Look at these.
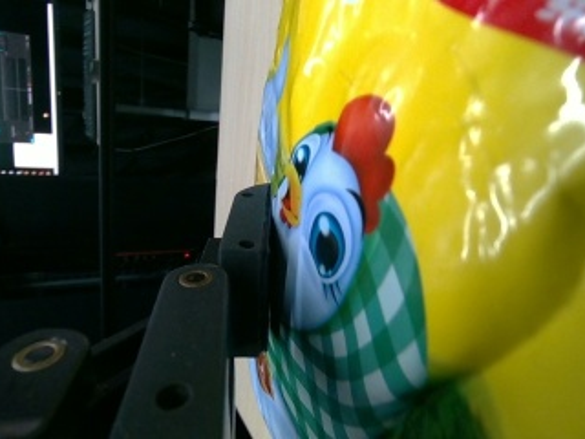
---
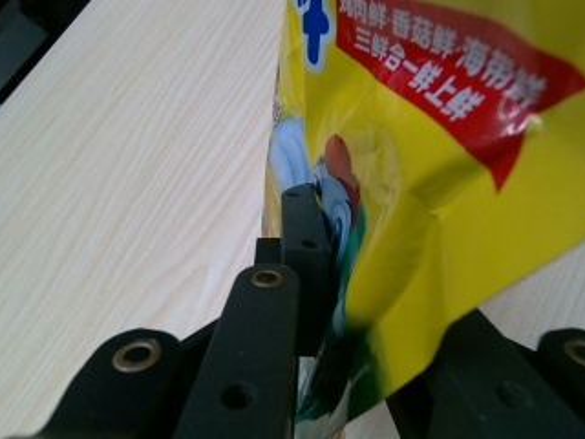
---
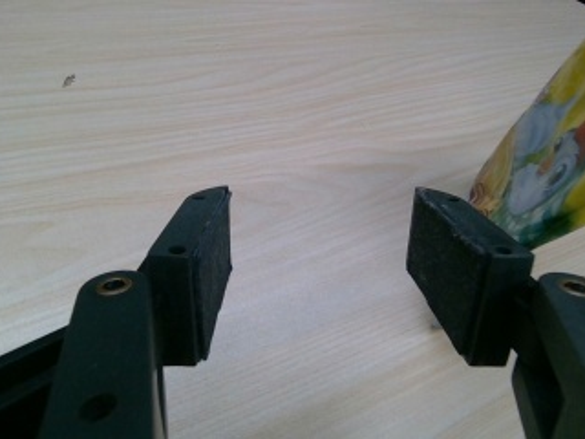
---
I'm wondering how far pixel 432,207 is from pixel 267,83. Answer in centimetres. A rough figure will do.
About 23 cm.

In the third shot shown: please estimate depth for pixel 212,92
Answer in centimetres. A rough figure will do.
About 28 cm.

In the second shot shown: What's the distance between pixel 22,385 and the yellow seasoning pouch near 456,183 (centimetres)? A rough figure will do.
About 28 cm.

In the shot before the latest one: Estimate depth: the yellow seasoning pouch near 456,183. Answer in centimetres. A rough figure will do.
About 6 cm.

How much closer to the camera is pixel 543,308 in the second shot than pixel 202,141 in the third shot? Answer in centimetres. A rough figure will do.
9 cm.

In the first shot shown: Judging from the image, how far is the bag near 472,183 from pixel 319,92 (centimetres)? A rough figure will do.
About 4 cm.

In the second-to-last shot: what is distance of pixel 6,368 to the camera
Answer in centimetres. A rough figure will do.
About 25 cm.

